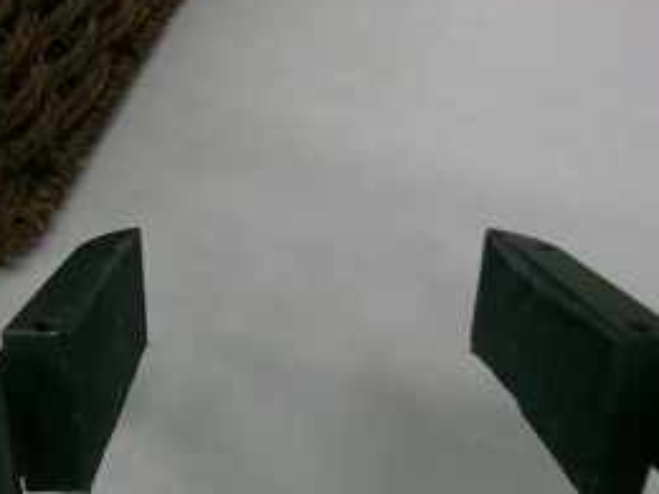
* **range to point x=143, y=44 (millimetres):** 166
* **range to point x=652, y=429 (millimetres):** 73
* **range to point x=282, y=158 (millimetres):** 158
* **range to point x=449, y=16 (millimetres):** 204
